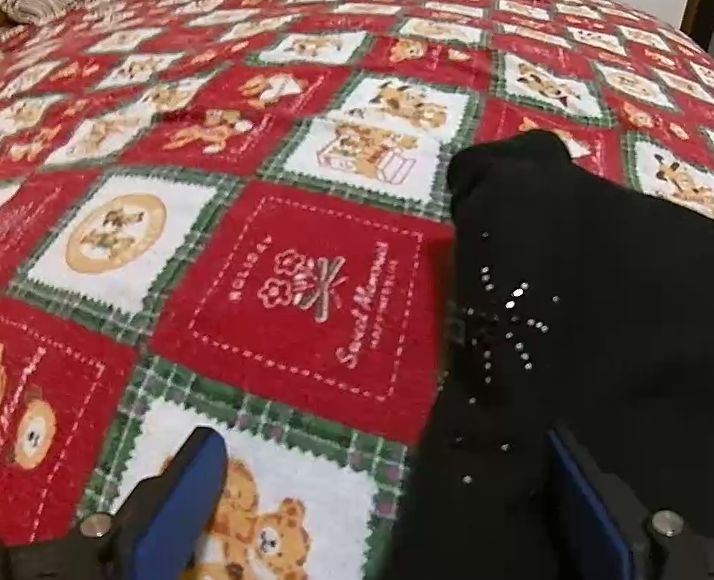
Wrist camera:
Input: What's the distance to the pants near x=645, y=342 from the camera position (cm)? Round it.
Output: 12
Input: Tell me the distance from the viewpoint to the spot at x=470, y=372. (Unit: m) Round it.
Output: 0.12
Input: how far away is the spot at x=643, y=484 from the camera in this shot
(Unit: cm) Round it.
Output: 10
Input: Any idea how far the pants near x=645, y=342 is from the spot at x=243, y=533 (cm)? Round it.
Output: 13
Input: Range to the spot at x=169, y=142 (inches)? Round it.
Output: 9
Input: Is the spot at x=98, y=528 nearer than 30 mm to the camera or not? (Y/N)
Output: N
